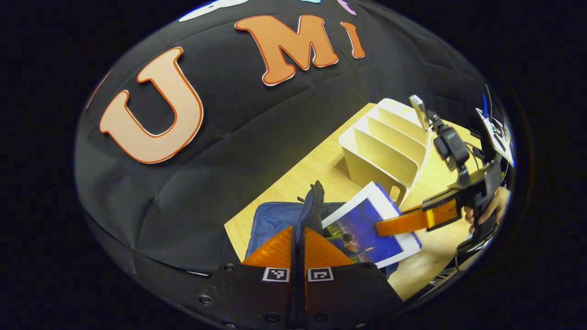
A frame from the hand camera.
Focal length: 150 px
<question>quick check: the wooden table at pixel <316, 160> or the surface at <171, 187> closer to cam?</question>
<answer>surface at <171, 187></answer>
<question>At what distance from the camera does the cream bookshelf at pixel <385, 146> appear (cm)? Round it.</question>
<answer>36</answer>
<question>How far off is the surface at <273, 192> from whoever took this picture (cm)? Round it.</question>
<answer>57</answer>
